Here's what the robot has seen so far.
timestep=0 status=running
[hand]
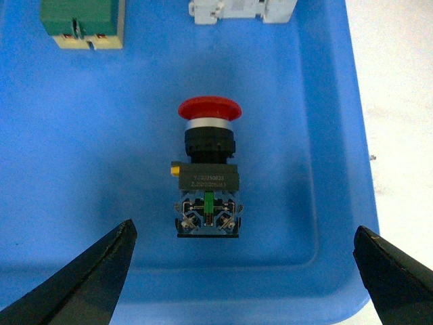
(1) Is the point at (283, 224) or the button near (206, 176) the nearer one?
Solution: The button near (206, 176).
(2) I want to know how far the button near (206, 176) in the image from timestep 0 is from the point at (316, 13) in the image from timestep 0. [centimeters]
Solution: About 14.1 cm.
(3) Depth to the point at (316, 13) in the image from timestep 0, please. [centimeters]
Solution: About 18.5 cm.
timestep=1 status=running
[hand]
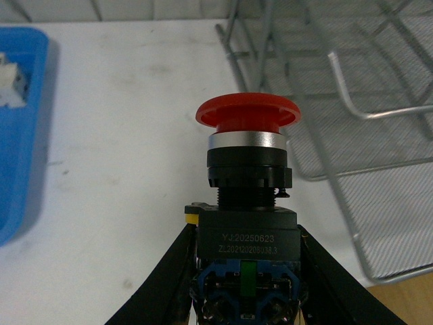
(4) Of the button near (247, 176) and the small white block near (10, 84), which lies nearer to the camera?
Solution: The button.
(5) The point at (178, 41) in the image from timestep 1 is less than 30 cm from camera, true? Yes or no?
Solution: No.
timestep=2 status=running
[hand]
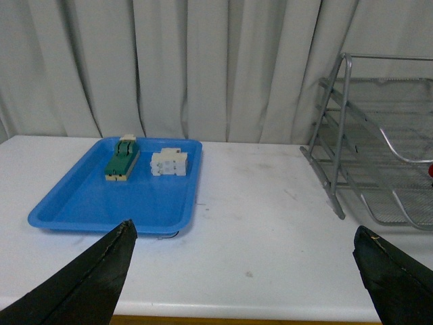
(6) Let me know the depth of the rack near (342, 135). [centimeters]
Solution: About 47.8 cm.
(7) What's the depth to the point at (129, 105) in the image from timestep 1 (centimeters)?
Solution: About 37.7 cm.
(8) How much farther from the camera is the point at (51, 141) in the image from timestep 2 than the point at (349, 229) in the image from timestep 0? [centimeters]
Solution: 57.3 cm.
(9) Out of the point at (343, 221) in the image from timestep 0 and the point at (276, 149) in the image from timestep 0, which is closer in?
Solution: The point at (343, 221) in the image from timestep 0.
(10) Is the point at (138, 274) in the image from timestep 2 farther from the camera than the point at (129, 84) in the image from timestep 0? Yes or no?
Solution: Yes.
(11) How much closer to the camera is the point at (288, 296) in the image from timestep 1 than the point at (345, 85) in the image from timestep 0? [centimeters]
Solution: 8.8 cm.
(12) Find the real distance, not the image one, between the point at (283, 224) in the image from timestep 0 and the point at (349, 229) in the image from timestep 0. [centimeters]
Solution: About 3.8 cm.
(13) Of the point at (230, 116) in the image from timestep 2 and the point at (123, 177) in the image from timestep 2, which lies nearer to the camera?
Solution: The point at (123, 177) in the image from timestep 2.
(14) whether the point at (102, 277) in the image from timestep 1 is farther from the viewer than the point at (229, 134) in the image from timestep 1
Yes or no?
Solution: Yes.
